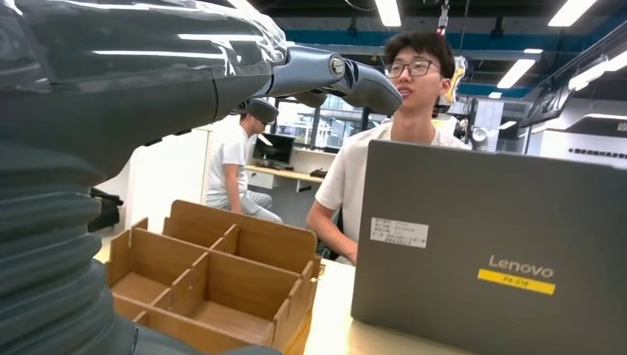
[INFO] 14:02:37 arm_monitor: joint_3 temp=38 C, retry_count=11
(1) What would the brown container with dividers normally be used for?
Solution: Sorting and storing items
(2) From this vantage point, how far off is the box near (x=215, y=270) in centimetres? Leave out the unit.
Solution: 28.0
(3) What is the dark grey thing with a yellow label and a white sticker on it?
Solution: It is a Lenovo laptop, seen from the back of its lid.
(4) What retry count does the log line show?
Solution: The log line shows a retry count of 11.
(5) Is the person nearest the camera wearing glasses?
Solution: Yes, dark-framed glasses.
